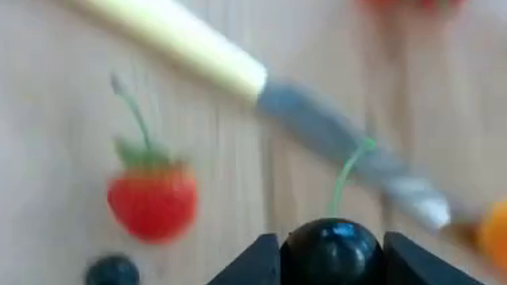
how far left-right is the dark round berry relative to the hand
Report lengths in centimetres.

left 0.3

